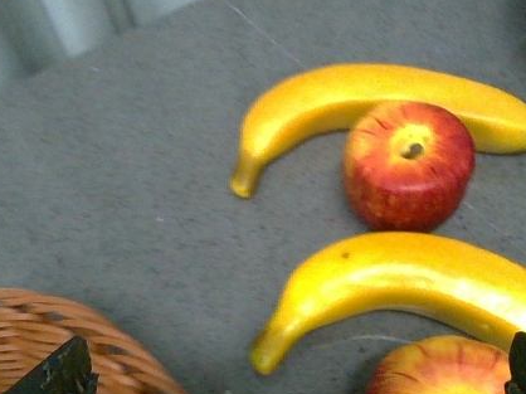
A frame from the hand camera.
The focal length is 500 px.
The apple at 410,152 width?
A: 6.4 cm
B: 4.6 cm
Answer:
A: 6.4 cm
